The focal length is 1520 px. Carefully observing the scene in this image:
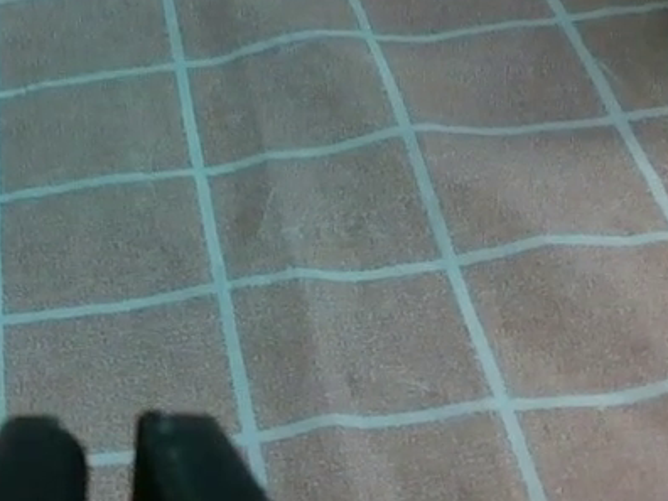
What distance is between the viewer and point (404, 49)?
0.379 m

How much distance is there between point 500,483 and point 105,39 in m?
0.161

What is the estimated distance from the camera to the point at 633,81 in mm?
368

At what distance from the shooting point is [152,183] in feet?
1.130

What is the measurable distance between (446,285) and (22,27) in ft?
0.455

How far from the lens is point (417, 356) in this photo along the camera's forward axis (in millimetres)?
307

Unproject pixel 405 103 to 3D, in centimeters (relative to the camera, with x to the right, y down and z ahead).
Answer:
(1.7, -3.5, 36.3)

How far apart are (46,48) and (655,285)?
0.523 feet

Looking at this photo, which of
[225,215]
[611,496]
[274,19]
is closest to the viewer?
[611,496]

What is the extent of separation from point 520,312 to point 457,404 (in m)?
0.028

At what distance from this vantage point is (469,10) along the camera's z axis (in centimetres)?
39.0

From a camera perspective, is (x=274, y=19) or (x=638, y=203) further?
(x=274, y=19)

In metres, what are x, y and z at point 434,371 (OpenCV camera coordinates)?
(0.019, 0.023, 0.304)

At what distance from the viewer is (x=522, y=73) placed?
0.371 metres

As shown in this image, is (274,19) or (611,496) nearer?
(611,496)

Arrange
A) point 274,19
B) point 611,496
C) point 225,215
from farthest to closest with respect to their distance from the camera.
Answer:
1. point 274,19
2. point 225,215
3. point 611,496

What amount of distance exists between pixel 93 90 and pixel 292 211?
0.066 m

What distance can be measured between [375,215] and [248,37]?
0.236ft

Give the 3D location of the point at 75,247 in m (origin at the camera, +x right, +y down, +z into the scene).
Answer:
(-0.056, 0.000, 0.329)

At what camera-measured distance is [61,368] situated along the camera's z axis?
0.999 feet

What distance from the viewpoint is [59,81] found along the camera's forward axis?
0.372 metres

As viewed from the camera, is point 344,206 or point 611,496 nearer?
point 611,496

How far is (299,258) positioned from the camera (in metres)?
0.326
